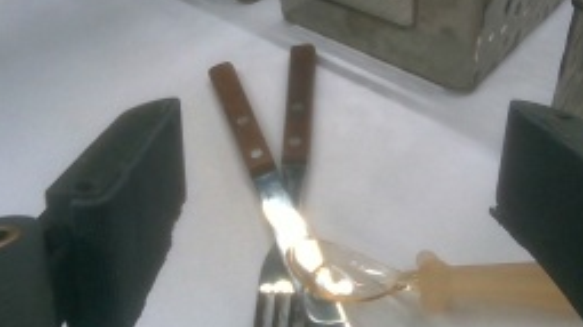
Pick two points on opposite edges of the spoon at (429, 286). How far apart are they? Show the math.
True size ≈ 2.0 cm
Opposite edges: (427, 309), (434, 254)
Apparent size = √((434 − 427)² + (309 − 254)²) = 55 px
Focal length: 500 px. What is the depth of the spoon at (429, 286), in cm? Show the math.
Depth = focal length × true size ÷ apparent size = 500 × 2.0 ÷ 55 = 18.2 cm
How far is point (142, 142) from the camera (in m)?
0.079
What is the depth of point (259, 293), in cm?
19.8
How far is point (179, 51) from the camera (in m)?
0.348
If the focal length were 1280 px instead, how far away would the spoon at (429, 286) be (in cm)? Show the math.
Depth = focal length × true size ÷ apparent size = 1280 × 2.0 ÷ 55 = 46.5 cm
